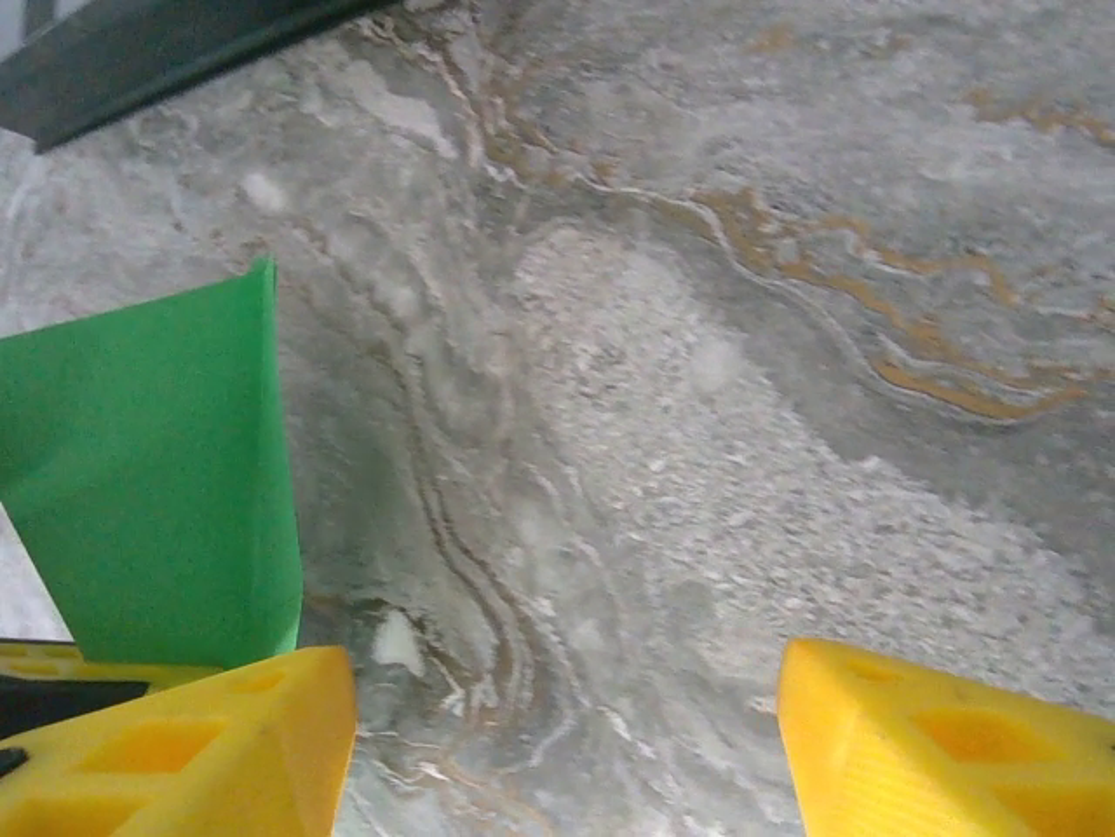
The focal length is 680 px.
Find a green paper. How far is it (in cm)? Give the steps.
Location: (148, 501)
Endpoints: (130, 307), (162, 663)
Size in the image = √((162 − 130)² + (663 − 307)²) = 357 px
Physical size ≈ 9.5 cm
Depth = focal length × physical size / size in the image = 680 × 9.5 / 357 = 18.1 cm
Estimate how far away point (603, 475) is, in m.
0.169
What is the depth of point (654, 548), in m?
0.160
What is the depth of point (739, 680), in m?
0.147
